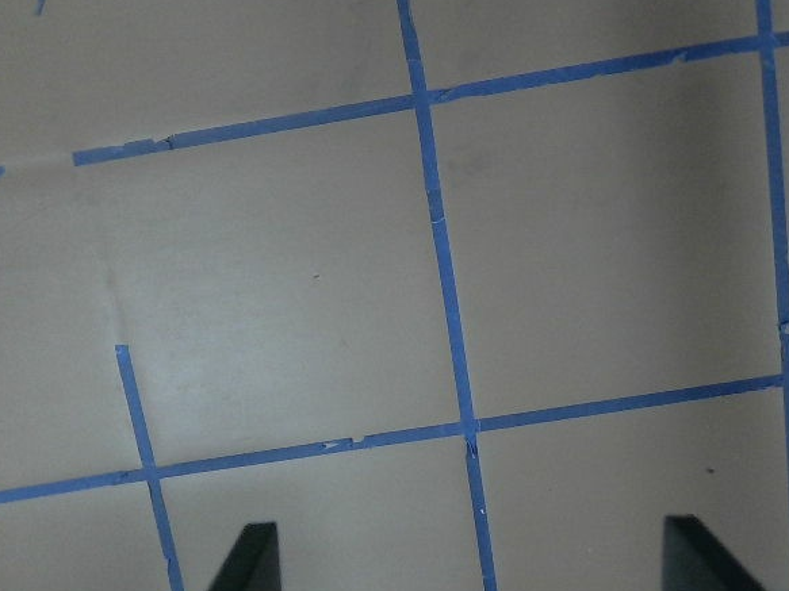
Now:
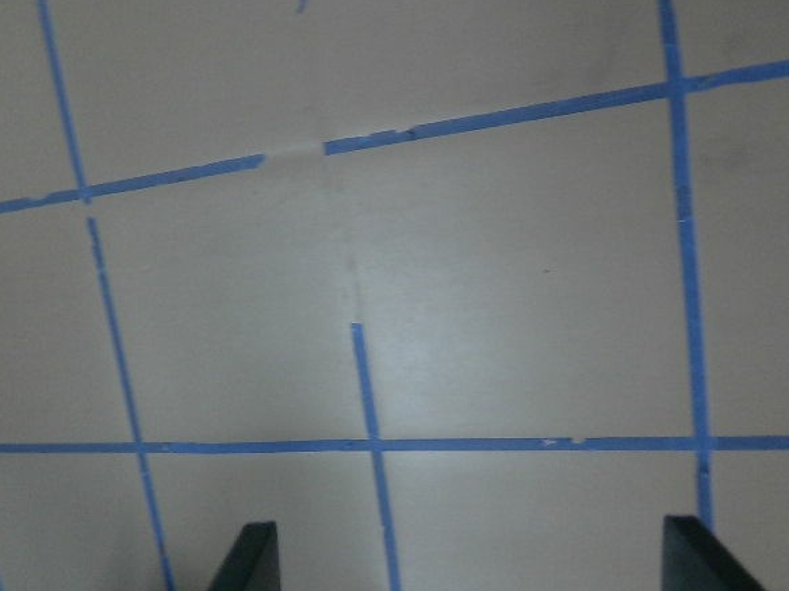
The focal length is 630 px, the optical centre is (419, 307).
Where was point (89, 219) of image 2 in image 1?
out of view
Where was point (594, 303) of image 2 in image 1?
[363, 305]
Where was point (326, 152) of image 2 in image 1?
[76, 163]
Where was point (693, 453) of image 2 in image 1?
[462, 437]
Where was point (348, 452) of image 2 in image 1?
[121, 485]
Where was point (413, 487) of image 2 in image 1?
[196, 512]
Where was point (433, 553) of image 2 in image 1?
hidden
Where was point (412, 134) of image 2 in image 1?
[169, 143]
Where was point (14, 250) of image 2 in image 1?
out of view
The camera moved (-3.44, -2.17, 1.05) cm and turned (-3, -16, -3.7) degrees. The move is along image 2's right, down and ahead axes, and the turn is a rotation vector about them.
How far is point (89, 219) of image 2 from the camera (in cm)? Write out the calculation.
In image 1: out of view, so can't triangulate
Depth by eye ≈ 55.9 cm
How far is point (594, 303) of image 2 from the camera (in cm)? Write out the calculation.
In image 1: (363, 305)
Lens distortion: small
Without the rotation = (363, 305) rotated by (3, 16, 3.7) degrees = (542, 274)
Shift in x = 542 - 594 = -52 px
Pixels from centre = 542 - 419 = 123 px
Depth = (focal length × move right - pixels from centre × move ahead) / shift = (630 × (-3.44) - 123 × 1.05) / (-52) = (-2167.2 - 129.15) / (-52) = -2296.35 / (-52) = 44.2 cm
